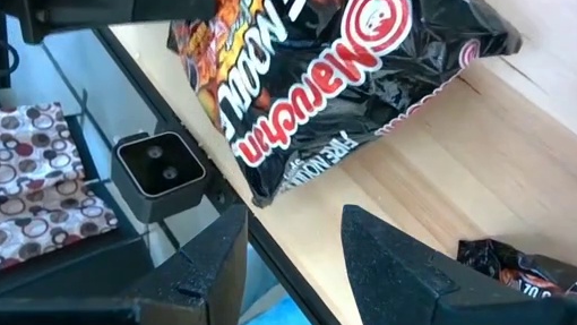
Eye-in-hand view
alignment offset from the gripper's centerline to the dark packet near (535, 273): 0.073 metres to the right / 0.016 metres down
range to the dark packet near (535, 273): 0.112 metres
